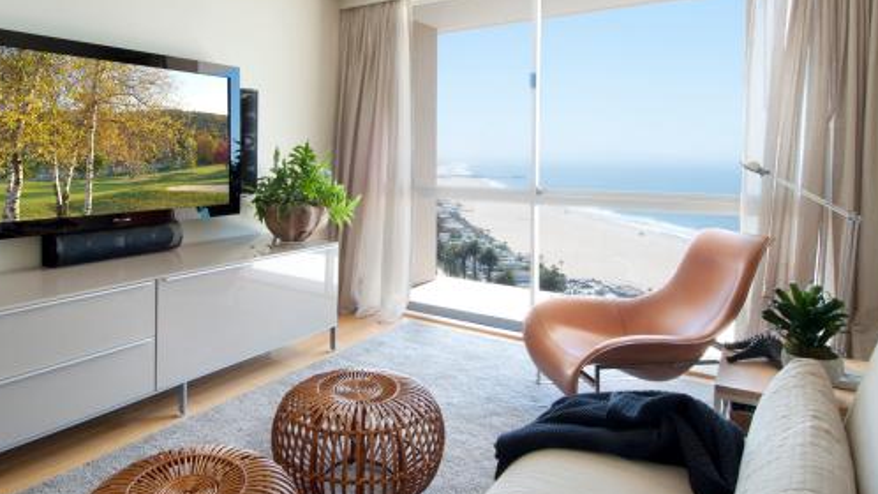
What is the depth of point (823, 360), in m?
1.83
